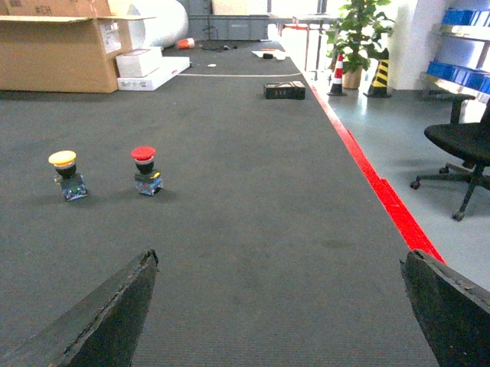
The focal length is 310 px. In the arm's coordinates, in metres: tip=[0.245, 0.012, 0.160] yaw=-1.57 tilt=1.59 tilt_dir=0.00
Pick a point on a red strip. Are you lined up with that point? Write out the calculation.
Red strip: pixel (412, 233)
Going straight down, the gripper lands: below the image
Error right in the image ≈ 0.229 m
Error up in the image ≈ 0.298 m
Image right, in the arm's axes = (cos(yaw), sin(yaw)) = (cos(-1.57), sin(-1.57)) = (0.001, -1.000)
Image up, in the arm's axes = (-sin(yaw), cos(yaw)) = (1.000, 0.001)
Move = error right × image right + error up × image up = 0.229 × (0.001, -1.000) + 0.298 × (1.000, 0.001) = (0.298, -0.229) m
Goal = tip + move = (0.245, 0.012) + (0.298, -0.229) = (0.543, -0.217) m
Length of the move = √(0.298² + (-0.229)²) = 0.376 m
Lined up (within 0.02 m)? 0.376 ≥ 0.02, so no
